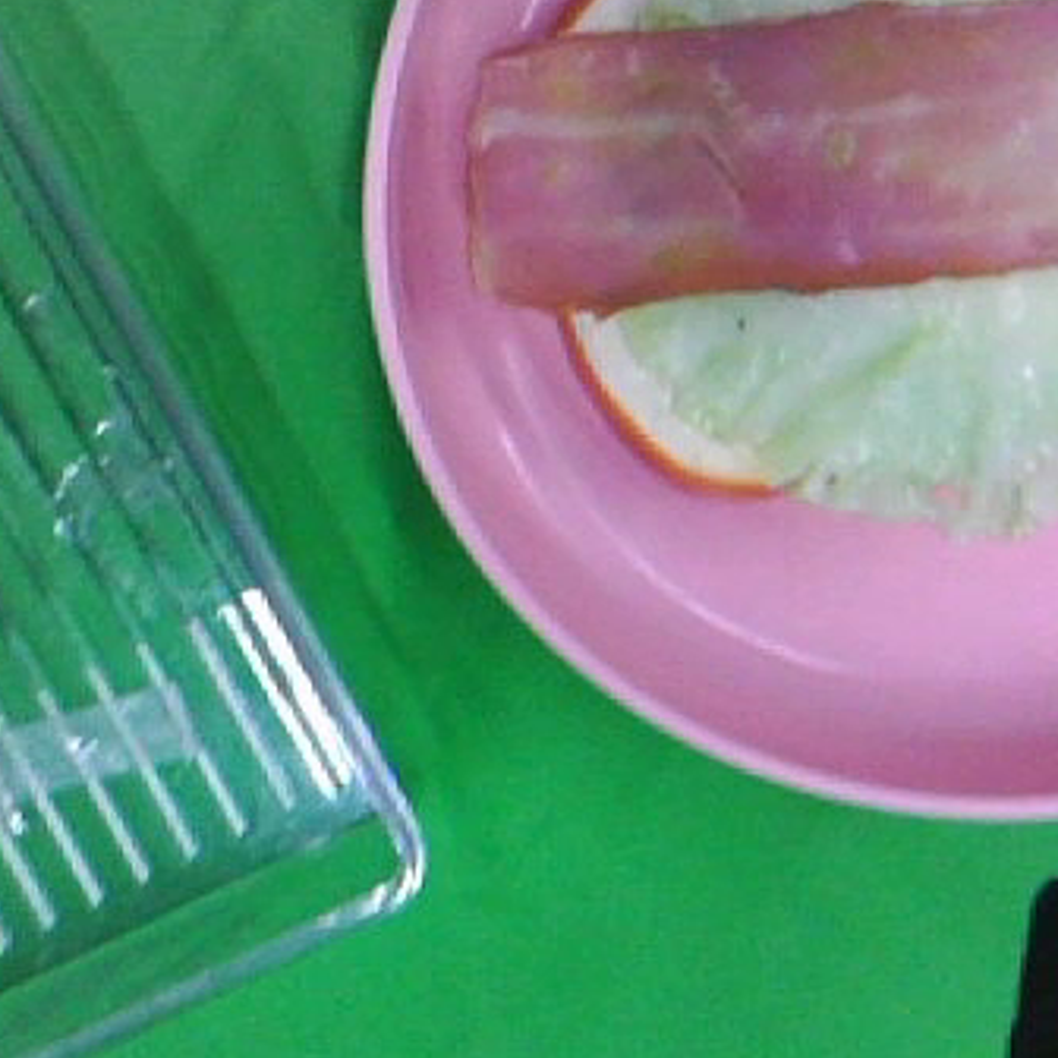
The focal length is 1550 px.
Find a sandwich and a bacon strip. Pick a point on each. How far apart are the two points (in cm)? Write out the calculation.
Sandwich: pixel (914, 212), depth ≈ 24.9 cm
Bacon strip: pixel (864, 143), depth ≈ 24.8 cm
Offset across the image ≈ 1.4 cm
Depth offset = 24.9 - 24.8 = 0.1 cm
Straight-line distance = sqrt(offset across the image^2 + depth offset^2) = sqrt(1.4^2 + 0.1^2) = 1.4 cm
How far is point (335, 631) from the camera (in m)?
0.300
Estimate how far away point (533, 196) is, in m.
0.260
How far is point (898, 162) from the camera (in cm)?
24.8
